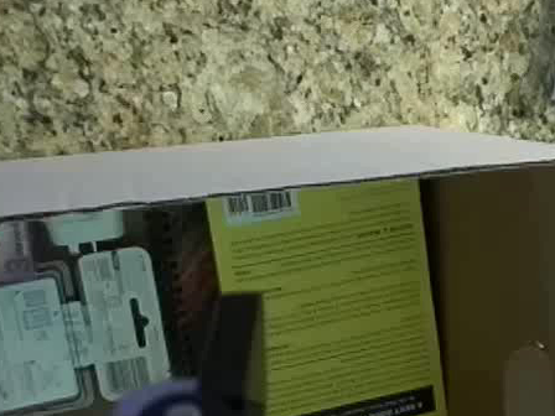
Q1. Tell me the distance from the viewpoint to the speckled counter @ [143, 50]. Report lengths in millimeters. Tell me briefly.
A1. It's about 592 millimeters away.

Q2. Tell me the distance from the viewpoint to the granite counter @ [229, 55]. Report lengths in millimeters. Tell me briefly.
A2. It's about 603 millimeters away.

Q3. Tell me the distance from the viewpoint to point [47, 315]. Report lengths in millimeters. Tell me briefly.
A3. It's about 582 millimeters away.

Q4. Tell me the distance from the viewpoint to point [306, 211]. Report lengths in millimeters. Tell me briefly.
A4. It's about 590 millimeters away.

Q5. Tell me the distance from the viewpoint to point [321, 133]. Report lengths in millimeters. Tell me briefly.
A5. It's about 614 millimeters away.

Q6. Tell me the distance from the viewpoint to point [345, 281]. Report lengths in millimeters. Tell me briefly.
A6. It's about 603 millimeters away.

